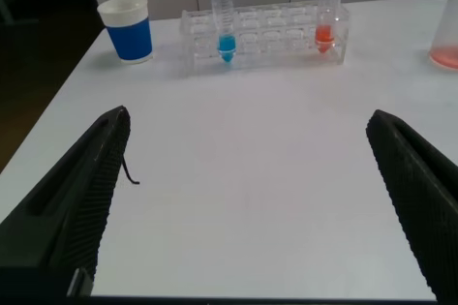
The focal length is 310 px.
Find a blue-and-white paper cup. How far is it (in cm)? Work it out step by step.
Position in the image: (124, 14)
Opposite edges: (109, 32), (149, 27)
Size in the image = sqrt((149 - 109)**2 + (32 - 27)**2) = 40 px
Physical size ~ 6.3 cm
Distance = focal length * physical size / size in the image = 310 * 6.3 / 40 = 48.8 cm
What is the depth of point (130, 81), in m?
0.482
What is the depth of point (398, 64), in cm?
45.1
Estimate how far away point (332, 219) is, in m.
0.273
